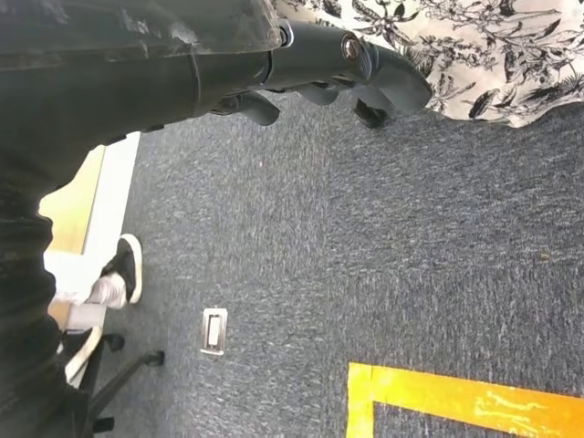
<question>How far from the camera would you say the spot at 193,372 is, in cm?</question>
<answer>Looks like 117.4 cm.</answer>
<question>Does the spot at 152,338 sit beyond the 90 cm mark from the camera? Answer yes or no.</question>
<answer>Yes</answer>
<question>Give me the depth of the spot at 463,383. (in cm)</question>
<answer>It's about 57.4 cm away.</answer>
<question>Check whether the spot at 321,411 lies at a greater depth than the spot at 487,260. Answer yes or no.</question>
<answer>Yes</answer>
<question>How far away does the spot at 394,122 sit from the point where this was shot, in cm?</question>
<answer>Approximately 77.9 cm.</answer>
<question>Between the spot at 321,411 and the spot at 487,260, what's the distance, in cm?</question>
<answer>Roughly 44.6 cm.</answer>
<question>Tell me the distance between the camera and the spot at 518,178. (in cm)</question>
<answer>56.9 cm.</answer>
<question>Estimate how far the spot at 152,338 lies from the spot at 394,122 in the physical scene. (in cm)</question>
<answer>111.5 cm</answer>
